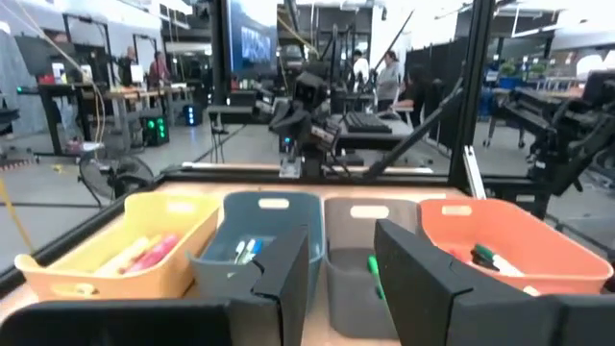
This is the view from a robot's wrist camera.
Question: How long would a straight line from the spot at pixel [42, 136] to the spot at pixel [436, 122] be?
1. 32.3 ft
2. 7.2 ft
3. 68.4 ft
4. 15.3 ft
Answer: 4

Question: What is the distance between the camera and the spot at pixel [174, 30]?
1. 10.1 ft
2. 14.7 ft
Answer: 2

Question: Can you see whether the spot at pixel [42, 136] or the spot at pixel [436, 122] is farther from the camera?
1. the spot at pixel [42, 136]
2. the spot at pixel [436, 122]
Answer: 1

